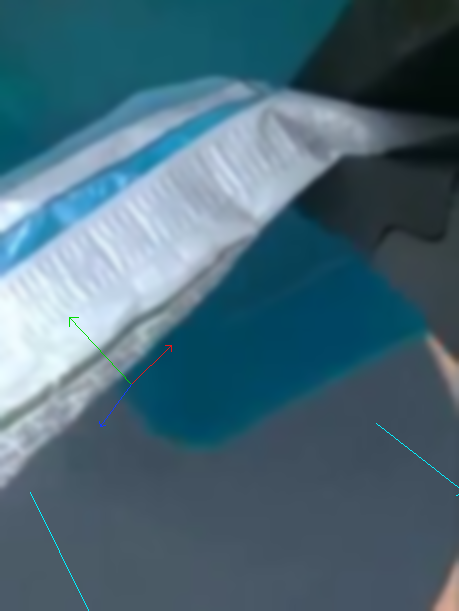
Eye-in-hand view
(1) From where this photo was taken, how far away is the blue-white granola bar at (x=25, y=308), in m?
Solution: 0.081 m.
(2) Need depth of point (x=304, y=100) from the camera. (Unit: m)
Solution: 0.083 m.
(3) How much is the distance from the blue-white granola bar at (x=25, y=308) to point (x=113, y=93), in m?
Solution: 0.207 m.
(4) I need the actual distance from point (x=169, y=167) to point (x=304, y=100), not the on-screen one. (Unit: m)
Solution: 0.018 m.
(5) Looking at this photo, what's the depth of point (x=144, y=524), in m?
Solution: 0.384 m.
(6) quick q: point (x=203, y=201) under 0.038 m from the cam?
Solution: No.
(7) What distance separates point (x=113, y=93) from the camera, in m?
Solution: 0.269 m.
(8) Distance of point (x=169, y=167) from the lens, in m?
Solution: 0.081 m.
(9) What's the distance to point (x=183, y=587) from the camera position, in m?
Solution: 0.403 m.
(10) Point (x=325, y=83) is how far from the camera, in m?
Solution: 0.081 m.
